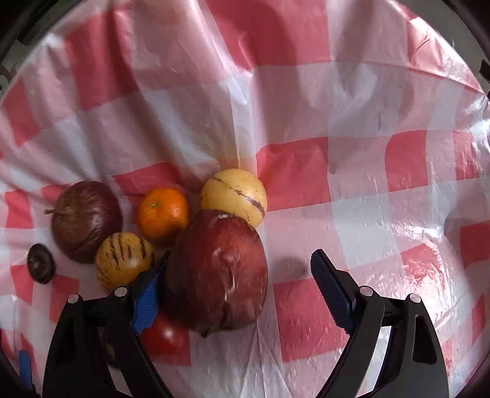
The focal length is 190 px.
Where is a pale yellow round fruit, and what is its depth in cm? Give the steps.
Position in the image: (235, 191)
Edge pixels: (205, 182), (267, 205)
Size in the image = sqrt((267 - 205)**2 + (205 - 182)**2) = 66 px
Actual size ~ 4.2 cm
Distance from the camera = focal length * actual size / size in the image = 190 * 4.2 / 66 = 12.1 cm
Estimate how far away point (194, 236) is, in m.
0.080
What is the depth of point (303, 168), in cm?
13.8
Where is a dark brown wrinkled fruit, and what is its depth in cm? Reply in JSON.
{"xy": [213, 282], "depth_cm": 7.0}
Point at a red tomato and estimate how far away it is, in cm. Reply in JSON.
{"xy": [165, 337], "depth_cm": 7.5}
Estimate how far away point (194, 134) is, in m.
0.100
